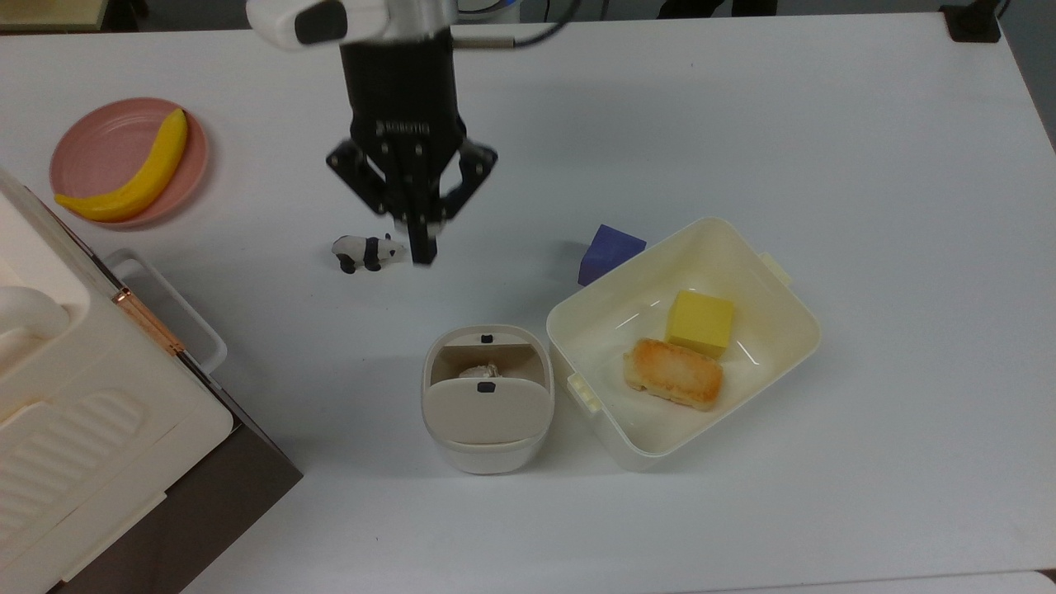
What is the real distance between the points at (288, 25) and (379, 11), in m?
0.05
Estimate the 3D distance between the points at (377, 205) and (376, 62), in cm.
12.2
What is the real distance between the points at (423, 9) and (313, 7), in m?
0.07
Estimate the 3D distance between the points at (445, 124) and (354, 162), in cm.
8.1
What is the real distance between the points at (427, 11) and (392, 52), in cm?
4.5
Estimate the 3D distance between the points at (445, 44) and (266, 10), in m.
0.12
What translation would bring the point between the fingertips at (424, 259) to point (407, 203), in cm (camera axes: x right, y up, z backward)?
-0.7, 4.0, 4.1
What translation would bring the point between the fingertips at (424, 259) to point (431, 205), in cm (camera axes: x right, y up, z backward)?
1.1, 3.8, 4.3
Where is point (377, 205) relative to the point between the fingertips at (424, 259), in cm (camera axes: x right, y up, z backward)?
-3.1, 3.9, 3.5
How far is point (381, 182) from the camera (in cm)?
56.9
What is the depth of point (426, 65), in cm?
47.5
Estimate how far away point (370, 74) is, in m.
0.47
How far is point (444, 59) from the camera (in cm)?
48.5
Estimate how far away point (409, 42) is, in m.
0.47
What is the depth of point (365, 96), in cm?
48.3
